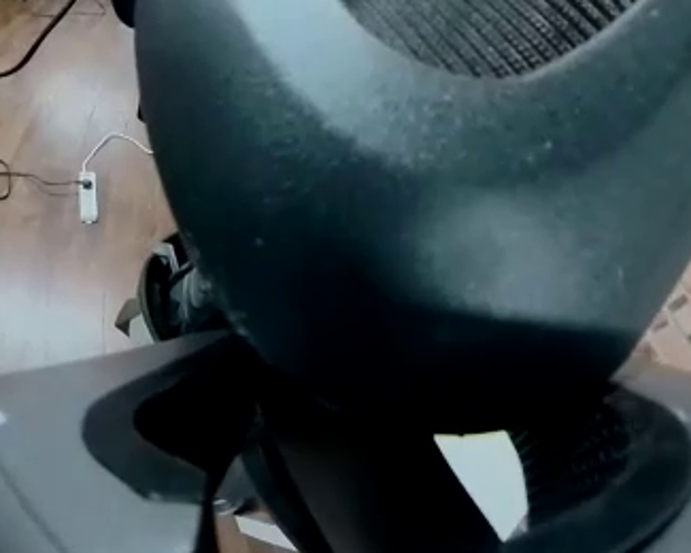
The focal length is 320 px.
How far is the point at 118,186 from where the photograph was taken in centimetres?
104.2

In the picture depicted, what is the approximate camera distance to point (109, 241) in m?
0.97

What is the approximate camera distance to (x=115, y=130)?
1.10 metres

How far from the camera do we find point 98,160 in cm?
102.6

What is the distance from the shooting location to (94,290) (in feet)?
2.95
